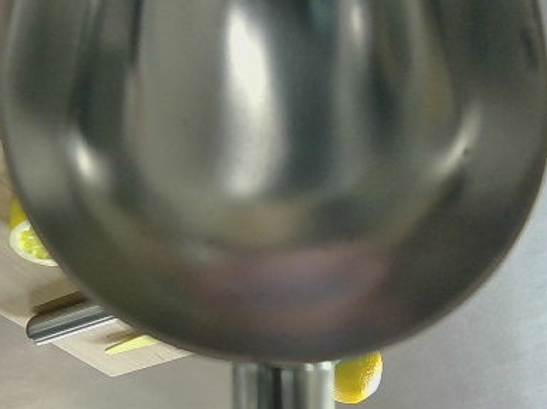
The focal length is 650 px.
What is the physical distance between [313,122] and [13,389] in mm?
644

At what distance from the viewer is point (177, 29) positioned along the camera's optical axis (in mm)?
106

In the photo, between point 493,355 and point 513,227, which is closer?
point 513,227

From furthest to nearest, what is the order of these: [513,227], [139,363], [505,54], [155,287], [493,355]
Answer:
1. [493,355]
2. [139,363]
3. [505,54]
4. [513,227]
5. [155,287]

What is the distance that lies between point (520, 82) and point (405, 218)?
9.6 cm

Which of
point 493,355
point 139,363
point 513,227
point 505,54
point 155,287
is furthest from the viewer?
point 493,355

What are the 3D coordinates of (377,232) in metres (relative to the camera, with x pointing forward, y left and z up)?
(0.106, -0.016, -0.005)

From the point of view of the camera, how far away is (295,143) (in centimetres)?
10.8

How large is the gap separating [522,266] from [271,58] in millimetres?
541

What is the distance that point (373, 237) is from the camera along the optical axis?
0.347ft

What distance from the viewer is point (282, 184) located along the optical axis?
0.106m

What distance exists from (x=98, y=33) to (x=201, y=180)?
3.0 centimetres

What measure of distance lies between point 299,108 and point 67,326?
422mm

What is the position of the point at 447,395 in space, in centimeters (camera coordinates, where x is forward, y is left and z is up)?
(86.0, -22.5, -24.9)

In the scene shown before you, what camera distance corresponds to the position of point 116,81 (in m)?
0.104

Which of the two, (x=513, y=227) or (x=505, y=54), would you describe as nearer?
(x=513, y=227)

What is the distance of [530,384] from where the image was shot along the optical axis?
867 millimetres

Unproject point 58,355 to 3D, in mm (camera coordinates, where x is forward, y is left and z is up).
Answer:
(606, 205, -145)

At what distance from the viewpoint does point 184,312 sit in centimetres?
9.7

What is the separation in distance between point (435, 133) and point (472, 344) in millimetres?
663

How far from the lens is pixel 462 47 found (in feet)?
0.394

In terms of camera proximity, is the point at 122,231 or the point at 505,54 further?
the point at 505,54

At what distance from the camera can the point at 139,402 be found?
0.731 metres
